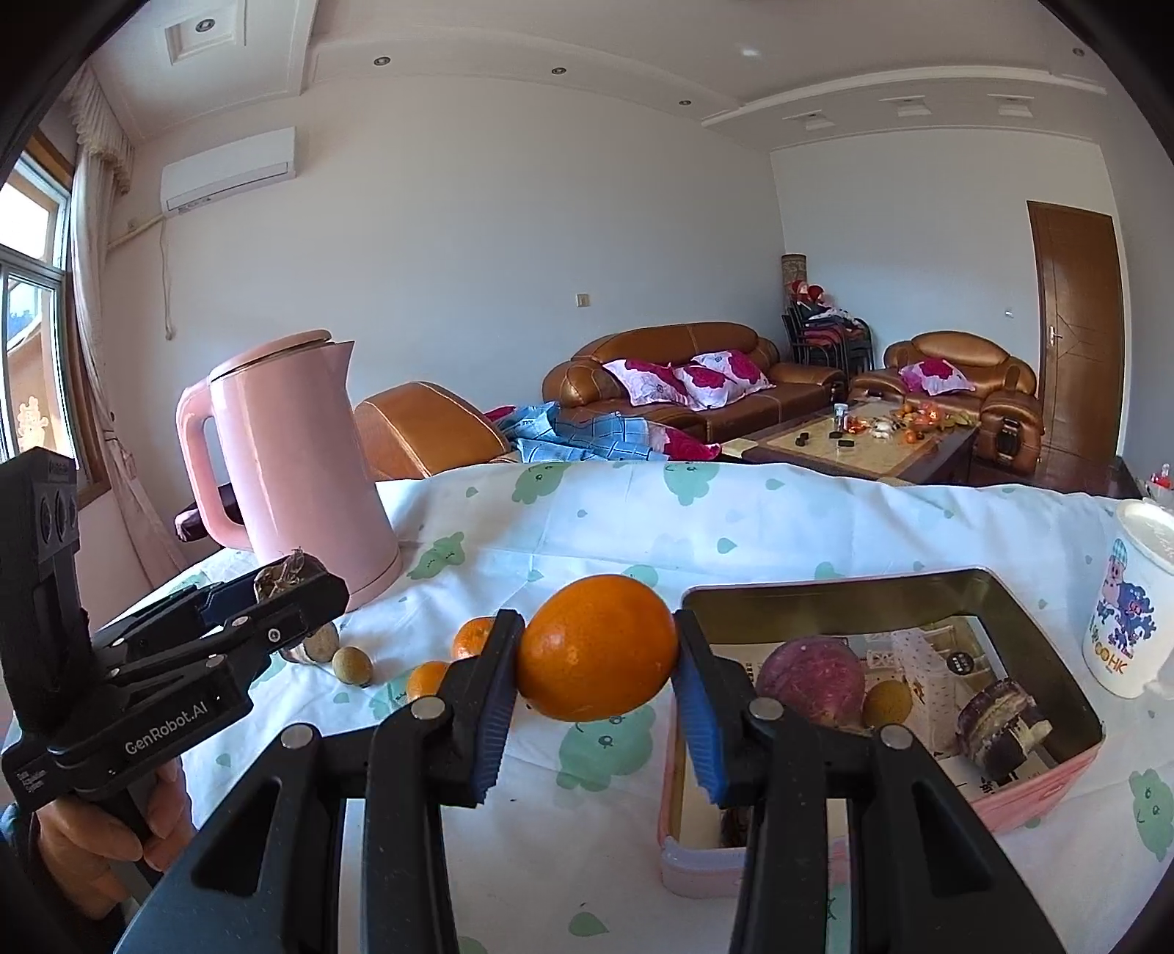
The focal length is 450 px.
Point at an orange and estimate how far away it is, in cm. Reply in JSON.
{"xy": [596, 646], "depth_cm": 9.5}
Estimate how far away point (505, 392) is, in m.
2.638
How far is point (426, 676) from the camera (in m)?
0.216
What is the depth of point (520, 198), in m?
2.338
